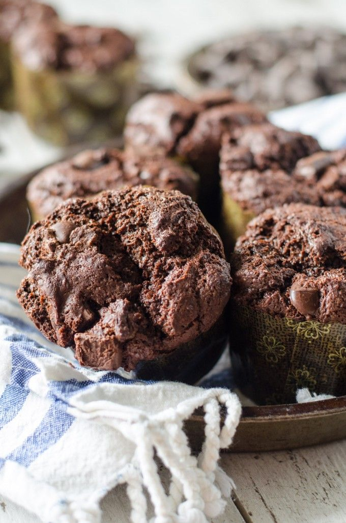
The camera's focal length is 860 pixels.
Is the green floral muffin liner at (76, 102) more than 0.2m from where the picture was taken? Return JSON.
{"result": true}
Guess how far the chocolate chip at (90, 160) is from the lens. I need it in meters. Return JSON.
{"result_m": 0.359}
Give the depth of the spot at pixel (336, 44) relative to the camera. I need it in meters. Return JSON.
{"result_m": 0.585}
Pick the nearer of the melted chocolate chip at (314, 165) and the spot at pixel (104, 59). Return JSON.
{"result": "melted chocolate chip at (314, 165)"}
Give the depth of the blurred muffin in background at (105, 177) relative to the camera. I need it in meters. Return JSON.
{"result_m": 0.345}
What is the distance between the camera and the spot at pixel (186, 143)? I need it in meters. Return JSON.
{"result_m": 0.379}
